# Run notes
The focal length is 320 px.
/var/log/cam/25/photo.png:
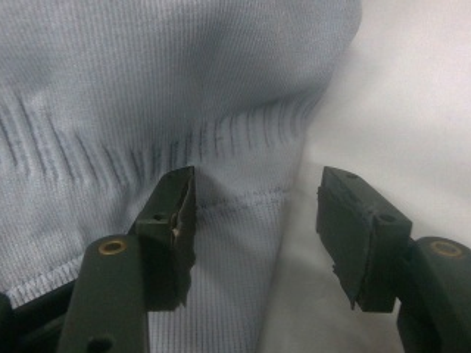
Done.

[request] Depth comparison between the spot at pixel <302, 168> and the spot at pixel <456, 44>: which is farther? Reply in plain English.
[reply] Looks like the spot at pixel <456, 44>.
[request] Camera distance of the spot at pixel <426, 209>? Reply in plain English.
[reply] It's roughly 10.4 cm from the lens.
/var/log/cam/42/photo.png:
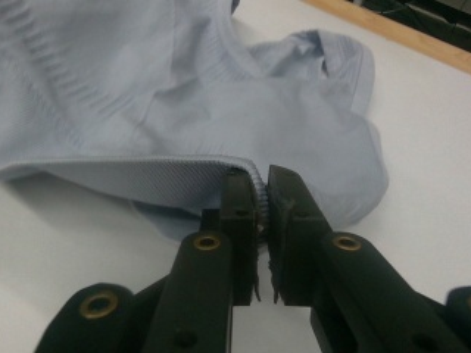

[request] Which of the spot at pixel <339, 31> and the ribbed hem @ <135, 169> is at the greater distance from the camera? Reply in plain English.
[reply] The spot at pixel <339, 31> is further.
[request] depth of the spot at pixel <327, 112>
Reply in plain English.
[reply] Looks like 23.8 cm.
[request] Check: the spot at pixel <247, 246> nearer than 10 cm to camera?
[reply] Yes
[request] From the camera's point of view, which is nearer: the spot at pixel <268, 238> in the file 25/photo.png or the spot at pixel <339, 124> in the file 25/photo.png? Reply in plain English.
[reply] The spot at pixel <268, 238> in the file 25/photo.png is closest.
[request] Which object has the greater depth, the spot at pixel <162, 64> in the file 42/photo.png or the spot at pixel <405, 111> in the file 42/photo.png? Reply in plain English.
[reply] The spot at pixel <405, 111> in the file 42/photo.png is the farther one.
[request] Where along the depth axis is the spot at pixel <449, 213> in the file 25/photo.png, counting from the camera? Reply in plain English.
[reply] 10.3 cm from the camera.
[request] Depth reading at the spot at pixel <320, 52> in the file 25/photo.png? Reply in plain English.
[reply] Close to 8.9 cm.
